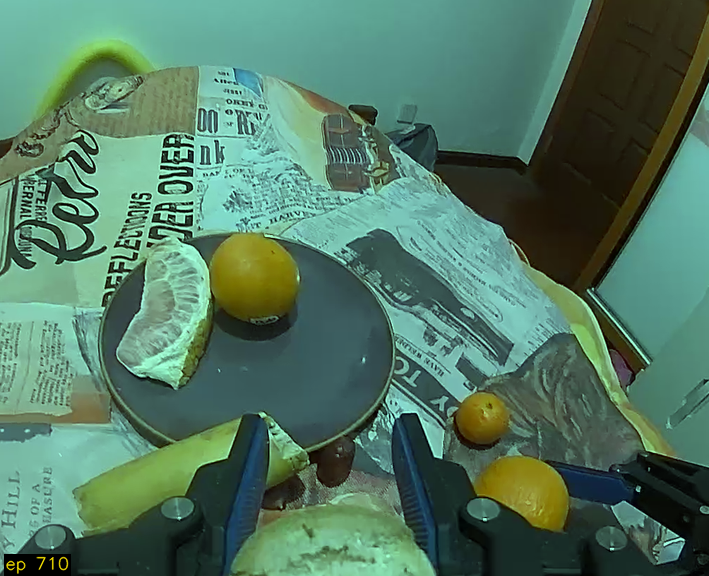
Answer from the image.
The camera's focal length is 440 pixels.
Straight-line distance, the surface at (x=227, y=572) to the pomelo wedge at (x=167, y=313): 22.1cm.
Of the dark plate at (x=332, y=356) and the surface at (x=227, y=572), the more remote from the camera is the dark plate at (x=332, y=356).
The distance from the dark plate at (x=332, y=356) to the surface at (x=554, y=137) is 227.6cm.
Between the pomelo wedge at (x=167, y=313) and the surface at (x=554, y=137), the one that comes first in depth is the pomelo wedge at (x=167, y=313).
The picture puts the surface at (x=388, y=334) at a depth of 30.0cm.
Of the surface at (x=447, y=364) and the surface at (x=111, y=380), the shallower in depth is the surface at (x=111, y=380).
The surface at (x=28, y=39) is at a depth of 91.5cm.
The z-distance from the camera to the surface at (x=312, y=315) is 31.4cm.
